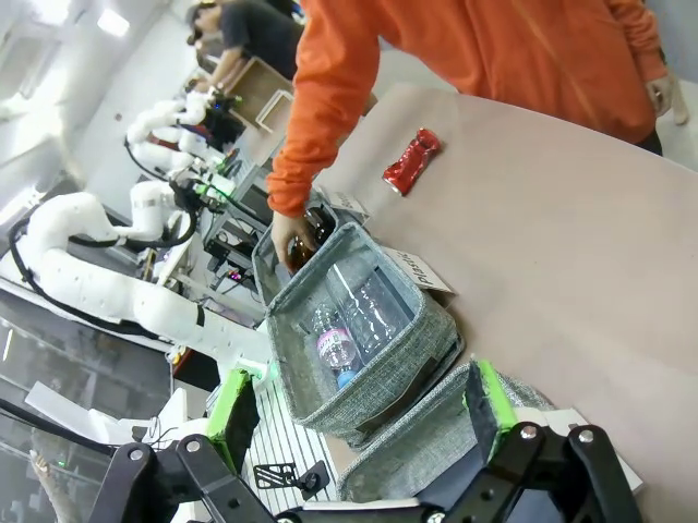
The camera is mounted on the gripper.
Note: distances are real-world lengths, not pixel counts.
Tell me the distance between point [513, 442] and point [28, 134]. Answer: 5148 mm
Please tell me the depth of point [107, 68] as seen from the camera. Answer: 3881 mm
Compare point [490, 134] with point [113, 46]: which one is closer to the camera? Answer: point [490, 134]
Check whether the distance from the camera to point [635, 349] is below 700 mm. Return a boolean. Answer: true
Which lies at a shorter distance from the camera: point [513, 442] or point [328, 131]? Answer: point [513, 442]
